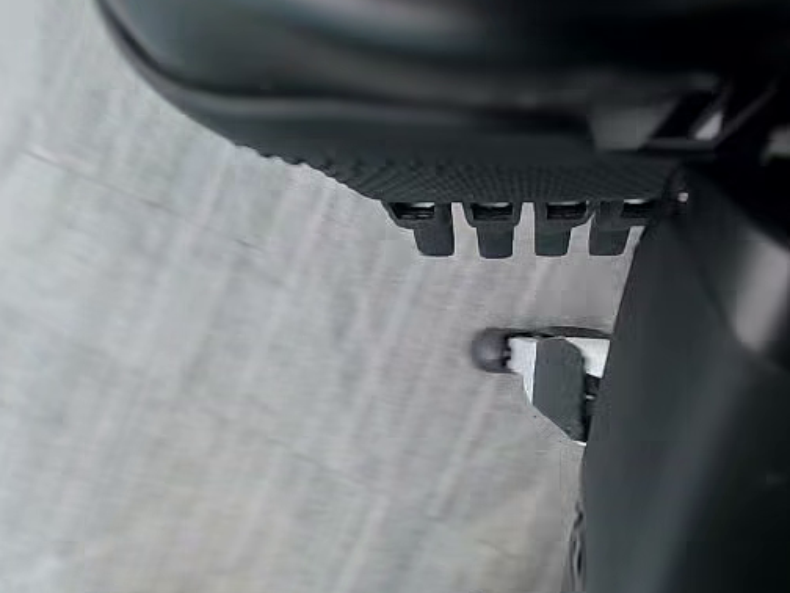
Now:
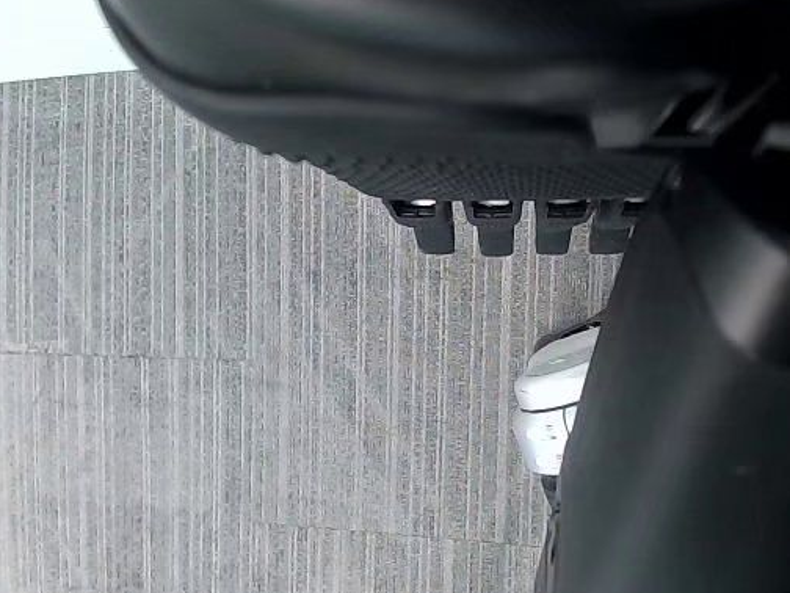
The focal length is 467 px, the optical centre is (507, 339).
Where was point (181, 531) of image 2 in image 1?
[127, 388]
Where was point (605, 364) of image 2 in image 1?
on the gripper
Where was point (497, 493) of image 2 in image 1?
[448, 468]
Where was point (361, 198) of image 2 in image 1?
hidden
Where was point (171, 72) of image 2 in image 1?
on the gripper
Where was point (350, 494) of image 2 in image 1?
[308, 417]
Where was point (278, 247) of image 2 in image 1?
hidden
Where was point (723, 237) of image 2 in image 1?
on the gripper
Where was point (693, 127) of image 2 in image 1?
on the gripper
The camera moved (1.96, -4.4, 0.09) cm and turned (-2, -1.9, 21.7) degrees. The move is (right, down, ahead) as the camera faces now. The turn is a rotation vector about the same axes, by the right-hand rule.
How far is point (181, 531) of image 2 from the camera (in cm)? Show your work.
Same point in image 1: (127, 388)
Lens distortion: small
With the camera's turn undone = (127, 388) rotated by (2, 1.9, -21.7) degrees = (195, 501)
Parallax in y = 501 - 531 = -30 px
Pixels from centre = 501 - 339 = 162 px
Depth = (focal length × move down - pixels from centre × move ahead) / parallax = (467 × (-4.4) - 162 × 0.09) / (-30) = (-2054.8 - 14.58) / (-30) = -2069.38 / (-30) = 69.0 cm
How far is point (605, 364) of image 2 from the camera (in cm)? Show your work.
Same point in image 1: it moves with the camera, so can't triangulate
Estimated depth ≈ 6.4 cm
